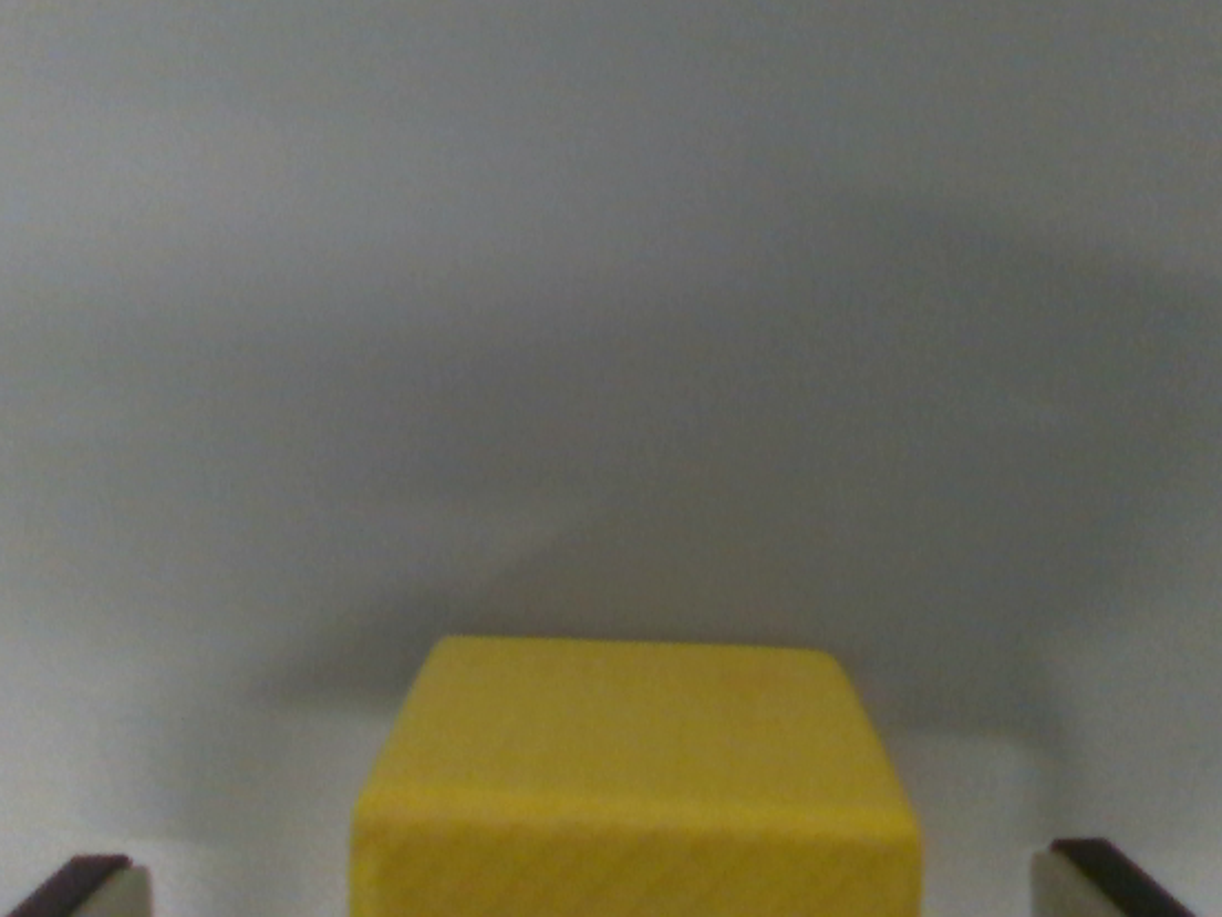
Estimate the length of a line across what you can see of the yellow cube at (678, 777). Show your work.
Real span ≈ 4.3 cm
Endpoints: (370, 777), (895, 777)
Span in the image = 895 - 370 = 525 px
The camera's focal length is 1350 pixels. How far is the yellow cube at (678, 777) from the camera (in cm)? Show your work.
Distance from the camera = focal length * real span / span in the image = 1350 * 4.3 / 525 = 11.1 cm
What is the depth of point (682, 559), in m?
0.145
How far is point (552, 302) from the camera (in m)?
0.142
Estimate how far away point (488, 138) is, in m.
0.140
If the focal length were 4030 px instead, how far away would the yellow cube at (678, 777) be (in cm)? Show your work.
Distance from the camera = focal length * real span / span in the image = 4030 * 4.3 / 525 = 33.0 cm
